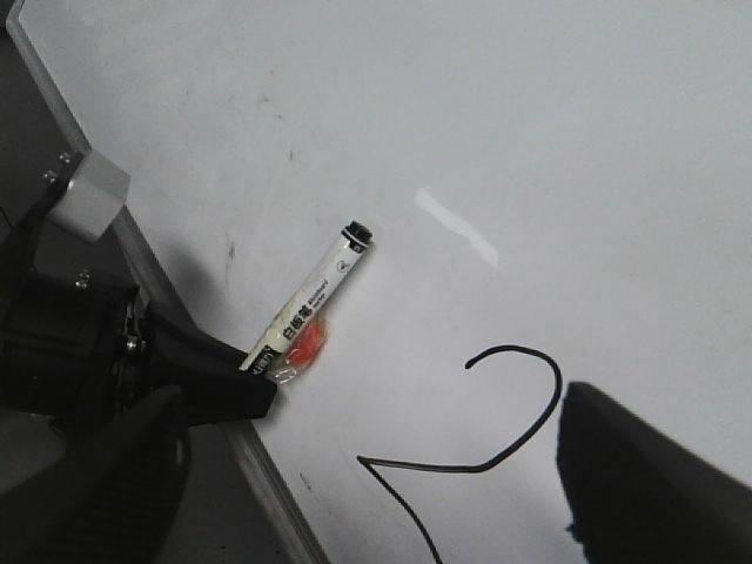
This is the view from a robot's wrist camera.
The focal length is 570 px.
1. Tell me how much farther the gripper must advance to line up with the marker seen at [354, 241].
7.4 in
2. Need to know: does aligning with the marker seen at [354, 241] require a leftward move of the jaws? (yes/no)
yes
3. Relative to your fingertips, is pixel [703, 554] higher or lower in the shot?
lower
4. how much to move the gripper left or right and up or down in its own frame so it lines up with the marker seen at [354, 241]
left: 0.5 in and down: 0.8 in
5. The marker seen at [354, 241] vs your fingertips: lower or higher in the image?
higher
